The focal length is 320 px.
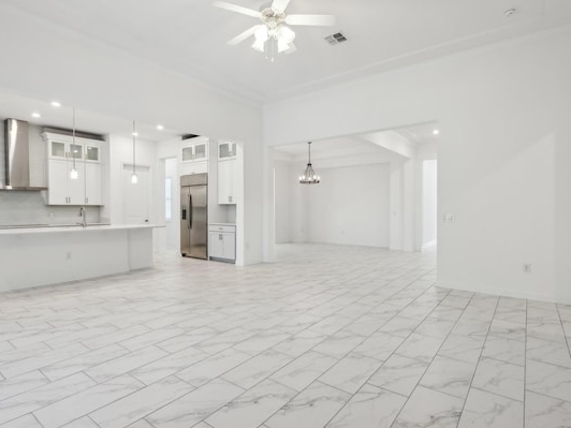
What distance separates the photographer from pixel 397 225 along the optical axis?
977 cm

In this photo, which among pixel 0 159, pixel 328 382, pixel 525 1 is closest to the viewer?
pixel 328 382

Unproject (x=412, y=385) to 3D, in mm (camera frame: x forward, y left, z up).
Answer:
(2220, -874, -1183)

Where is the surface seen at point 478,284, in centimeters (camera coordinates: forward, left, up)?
(469, -280, -103)

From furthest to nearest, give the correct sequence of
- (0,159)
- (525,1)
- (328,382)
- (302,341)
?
(0,159), (525,1), (302,341), (328,382)

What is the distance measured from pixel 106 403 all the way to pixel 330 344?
1765 millimetres

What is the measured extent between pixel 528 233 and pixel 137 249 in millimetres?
6608

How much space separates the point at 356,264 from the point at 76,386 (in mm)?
5819

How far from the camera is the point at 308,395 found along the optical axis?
2085 millimetres

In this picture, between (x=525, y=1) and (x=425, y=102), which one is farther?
(x=425, y=102)

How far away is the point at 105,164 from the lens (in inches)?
324

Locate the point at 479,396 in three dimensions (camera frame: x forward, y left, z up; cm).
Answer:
(210, -125, -118)

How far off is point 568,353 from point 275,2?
4087 millimetres

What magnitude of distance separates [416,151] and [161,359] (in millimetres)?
9302

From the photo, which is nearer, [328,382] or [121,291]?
[328,382]

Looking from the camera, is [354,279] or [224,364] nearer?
[224,364]

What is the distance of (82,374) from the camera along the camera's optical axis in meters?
2.32

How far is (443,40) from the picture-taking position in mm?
4425

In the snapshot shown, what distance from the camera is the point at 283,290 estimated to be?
15.8 feet

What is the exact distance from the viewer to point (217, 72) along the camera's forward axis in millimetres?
5338

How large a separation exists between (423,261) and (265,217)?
3.89 meters

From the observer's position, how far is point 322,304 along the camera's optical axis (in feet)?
13.5

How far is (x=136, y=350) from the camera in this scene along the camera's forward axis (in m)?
2.73
